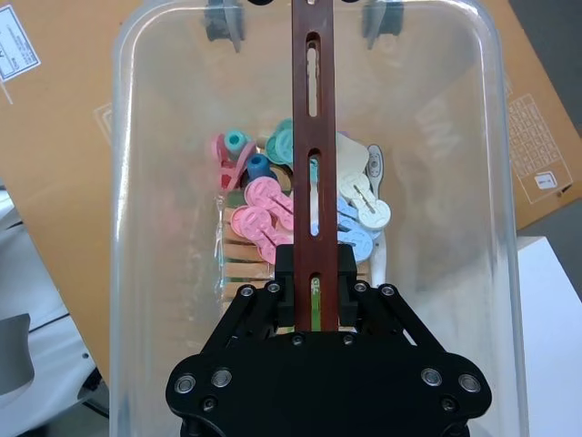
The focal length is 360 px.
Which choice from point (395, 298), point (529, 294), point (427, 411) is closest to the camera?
point (427, 411)

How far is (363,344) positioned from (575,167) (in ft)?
1.581

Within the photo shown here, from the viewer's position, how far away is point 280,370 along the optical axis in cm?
11.2

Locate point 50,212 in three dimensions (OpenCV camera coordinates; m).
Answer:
(-0.287, -0.008, 0.424)

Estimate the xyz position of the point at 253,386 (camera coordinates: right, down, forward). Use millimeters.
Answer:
(-11, 51, 107)

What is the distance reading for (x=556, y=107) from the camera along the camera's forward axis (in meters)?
0.448

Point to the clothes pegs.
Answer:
(265, 214)

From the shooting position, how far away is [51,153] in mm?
424

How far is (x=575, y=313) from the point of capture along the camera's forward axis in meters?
0.408

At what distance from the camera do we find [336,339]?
12.3 cm

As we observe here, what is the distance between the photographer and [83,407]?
2.946 feet

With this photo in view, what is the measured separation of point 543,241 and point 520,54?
238 mm

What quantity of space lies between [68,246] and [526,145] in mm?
577

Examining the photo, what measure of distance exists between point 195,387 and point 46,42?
1.596ft

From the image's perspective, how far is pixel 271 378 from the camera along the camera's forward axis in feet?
0.360

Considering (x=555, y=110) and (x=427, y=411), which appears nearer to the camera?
(x=427, y=411)

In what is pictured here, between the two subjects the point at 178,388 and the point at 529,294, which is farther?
the point at 529,294

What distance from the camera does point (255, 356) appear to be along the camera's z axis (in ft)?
0.385
